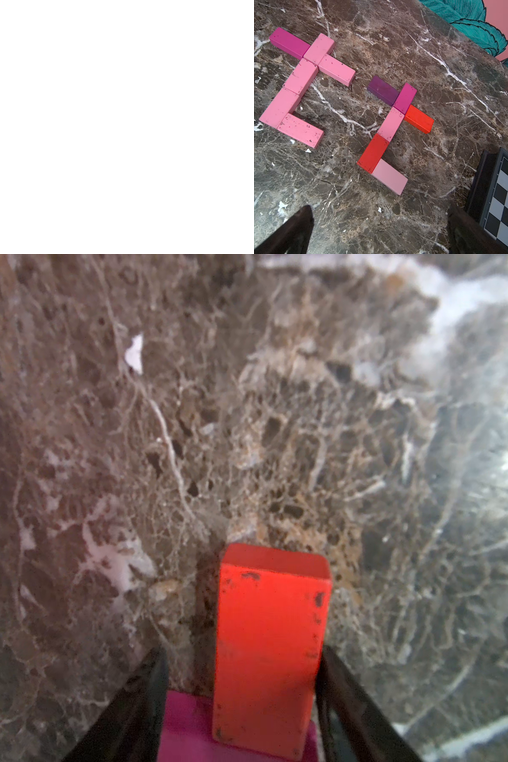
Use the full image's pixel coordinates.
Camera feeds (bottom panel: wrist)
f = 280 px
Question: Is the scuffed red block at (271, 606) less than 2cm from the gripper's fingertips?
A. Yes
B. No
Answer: B

